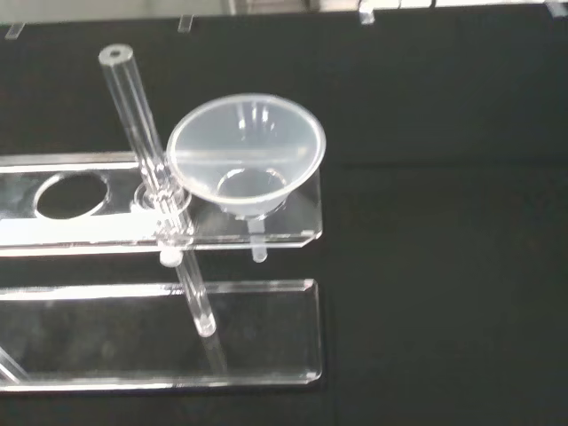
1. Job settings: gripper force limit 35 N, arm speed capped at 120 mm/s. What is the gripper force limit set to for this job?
The gripper force limit is set to 35 N.
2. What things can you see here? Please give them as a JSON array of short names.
["clear rack", "translucent funnel", "clear tube", "black surface", "pieces of clear tape"]
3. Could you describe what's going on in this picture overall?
A clear plastic rack sits against a black surface, holding a translucent funnel and a clear rod-like tube that leans at an angle. One round hole in the rack is empty. The picture is a little blurry, and a pale strip shows along the top beyond the black surface.
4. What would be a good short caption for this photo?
Funnel and tube in a clear rack
5. Report the depth value at the stand at pixel (159, 337). [inches] Tell me briefly.
About 18.7 inches.
